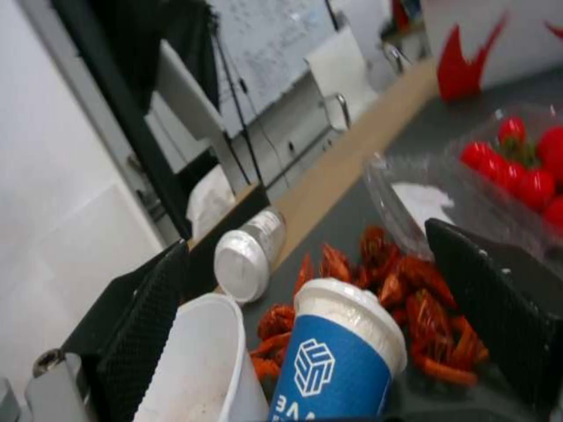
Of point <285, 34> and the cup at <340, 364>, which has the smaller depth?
The cup at <340, 364>, it seems.

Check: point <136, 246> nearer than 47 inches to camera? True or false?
true

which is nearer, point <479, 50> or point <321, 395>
The nearer one is point <321, 395>.

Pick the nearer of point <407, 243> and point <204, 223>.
point <407, 243>

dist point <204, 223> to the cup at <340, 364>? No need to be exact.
That's roughly 18 inches.

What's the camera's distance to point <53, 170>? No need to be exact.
The camera is 20 inches from point <53, 170>.

